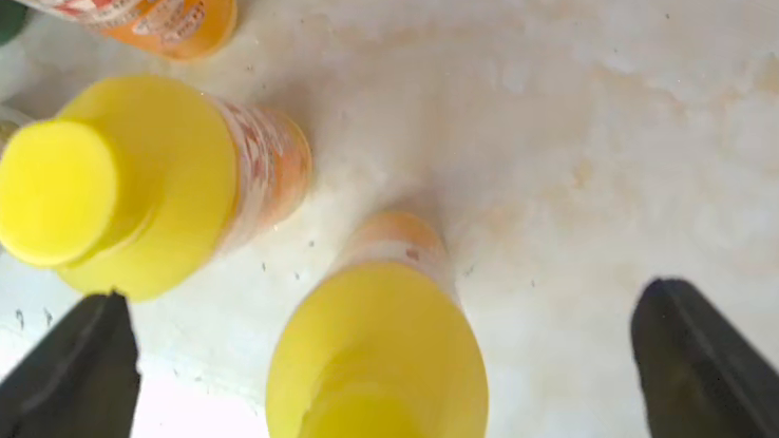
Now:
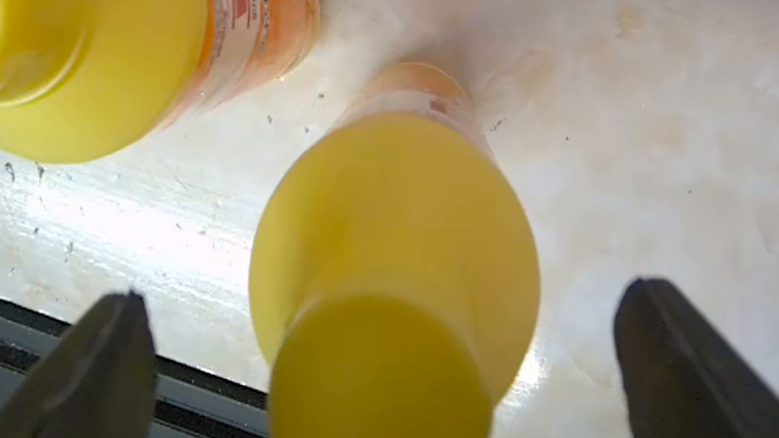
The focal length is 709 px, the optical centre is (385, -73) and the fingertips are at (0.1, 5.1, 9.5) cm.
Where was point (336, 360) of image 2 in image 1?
out of view
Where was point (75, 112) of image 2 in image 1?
[141, 260]
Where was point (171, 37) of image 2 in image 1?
[212, 200]
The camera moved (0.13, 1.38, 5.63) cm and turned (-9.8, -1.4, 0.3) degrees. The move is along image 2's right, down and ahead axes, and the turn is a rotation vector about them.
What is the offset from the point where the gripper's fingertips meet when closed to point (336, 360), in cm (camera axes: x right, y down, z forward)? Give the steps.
In image 1: out of view, so can't triangulate
Depth by eye ≈ 9.0 cm
Right of the camera ≈ -0.6 cm
Down from the camera ≈ 5.1 cm
From the fingertips = (right, down, depth) − fingertips = (-0.6, 5.1, 9.0) − (0.1, 5.1, 9.5) = (-0.7, 0.0, -0.5) cm
Between the fingers? yes
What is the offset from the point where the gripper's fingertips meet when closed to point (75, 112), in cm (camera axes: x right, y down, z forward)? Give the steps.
In image 1: (141, 260)
Lens distortion: small
Without the rotation = (141, 260) rotated by (9.8, 1.4, -0.3) degrees = (176, 121)
Shift in x = 176 − 75 = 101 px
Pixels from centre = 176 − 385 = -209 px
Depth = (focal length × move right − pixels from centre × move ahead) ÷ shift = (709 × 0.13 − (-209) × 5.63) ÷ 101 = (92.17 − (-1176.67)) ÷ 101 = 1268.84 ÷ 101 = 12.6 cm
Right of the camera ≈ -5.5 cm
Down from the camera ≈ 3.1 cm
From the fingertips = (right, down, depth) − fingertips = (-5.5, 3.1, 12.6) − (0.1, 5.1, 9.5) = (-5.6, -2.0, 3.1) cm
Between the fingers? no
